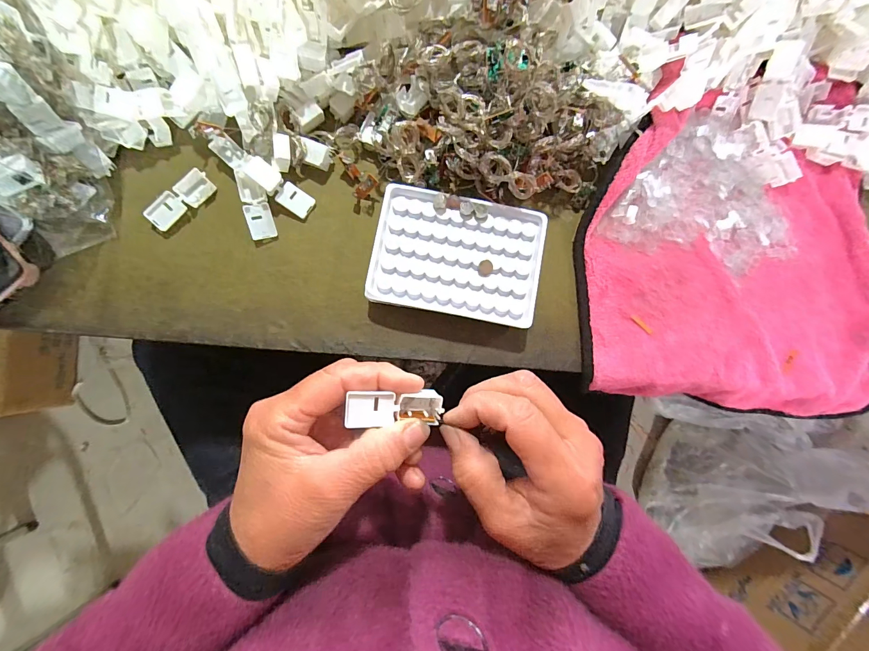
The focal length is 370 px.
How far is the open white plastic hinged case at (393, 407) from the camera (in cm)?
20.9
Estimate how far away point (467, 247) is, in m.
0.28
